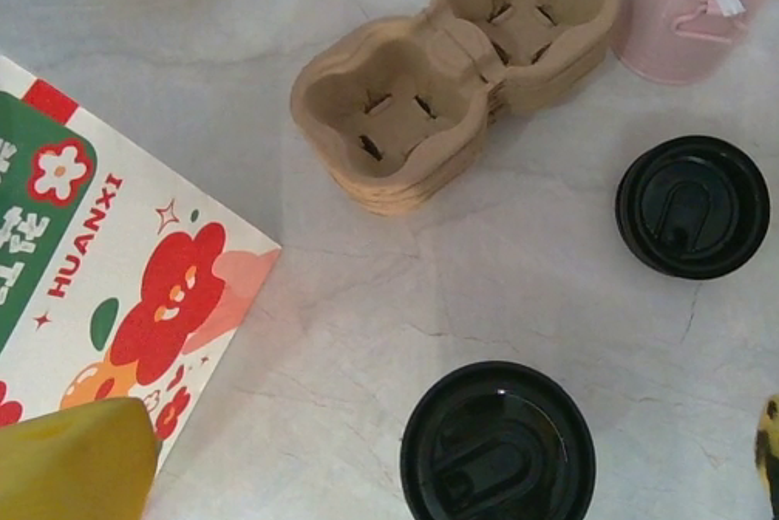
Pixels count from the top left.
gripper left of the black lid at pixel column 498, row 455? yes
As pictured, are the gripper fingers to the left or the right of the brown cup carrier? right
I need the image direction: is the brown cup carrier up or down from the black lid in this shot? up
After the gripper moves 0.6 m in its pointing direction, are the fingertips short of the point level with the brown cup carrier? no
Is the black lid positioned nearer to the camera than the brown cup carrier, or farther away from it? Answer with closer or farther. closer
